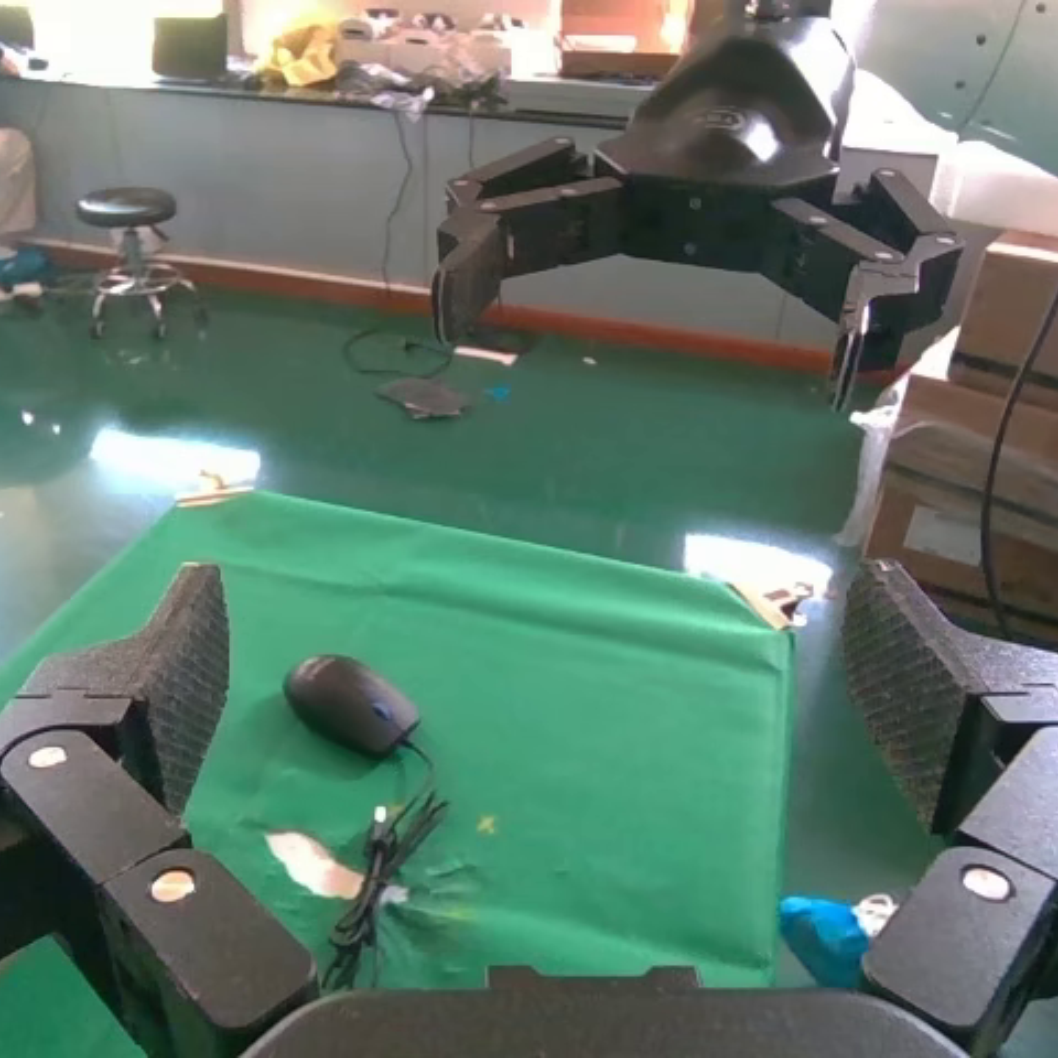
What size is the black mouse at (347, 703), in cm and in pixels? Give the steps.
Physical size ≈ 9.1 cm
Endpoints: (296, 667), (400, 741)
Apparent size = √((400 - 296)² + (741 - 667)²) = 128 px
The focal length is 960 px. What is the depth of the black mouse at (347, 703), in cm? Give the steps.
Distance = focal length · physical size / apparent size = 960 · 9.1 / 128 = 68.2 cm
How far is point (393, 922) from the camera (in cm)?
55.6
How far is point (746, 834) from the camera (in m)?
0.620
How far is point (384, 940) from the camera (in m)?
0.547
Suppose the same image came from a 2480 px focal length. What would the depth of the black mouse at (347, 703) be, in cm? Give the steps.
Distance = focal length · physical size / apparent size = 2480 · 9.1 / 128 = 176.3 cm
